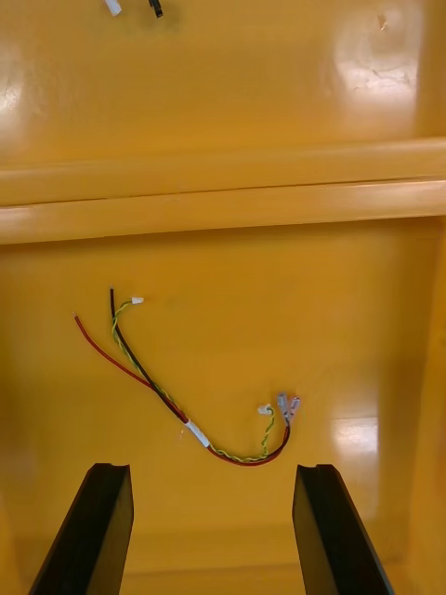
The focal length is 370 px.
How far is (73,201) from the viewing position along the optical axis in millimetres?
147

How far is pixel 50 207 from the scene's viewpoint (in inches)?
5.74

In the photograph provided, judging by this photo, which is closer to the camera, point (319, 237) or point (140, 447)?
point (319, 237)

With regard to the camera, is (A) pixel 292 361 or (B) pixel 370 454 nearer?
(A) pixel 292 361

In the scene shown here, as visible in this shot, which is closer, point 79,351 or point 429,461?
point 79,351

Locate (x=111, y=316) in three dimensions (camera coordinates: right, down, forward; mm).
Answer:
(-64, 12, 227)

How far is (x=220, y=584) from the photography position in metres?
0.280

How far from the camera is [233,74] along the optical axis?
191 mm

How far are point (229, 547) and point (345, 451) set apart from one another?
118 millimetres

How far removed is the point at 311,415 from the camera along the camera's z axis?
0.817 feet

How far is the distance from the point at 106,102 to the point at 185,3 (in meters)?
0.062

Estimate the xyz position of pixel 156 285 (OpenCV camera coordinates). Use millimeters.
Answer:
(-35, -7, 222)

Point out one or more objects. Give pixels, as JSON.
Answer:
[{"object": "cable", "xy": [197, 433]}]

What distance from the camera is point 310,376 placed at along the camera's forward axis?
0.241 metres

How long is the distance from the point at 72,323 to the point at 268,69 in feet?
0.602

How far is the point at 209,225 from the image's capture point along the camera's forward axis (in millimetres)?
150

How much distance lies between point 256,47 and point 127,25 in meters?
0.067

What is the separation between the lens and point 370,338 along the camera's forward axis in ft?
0.769
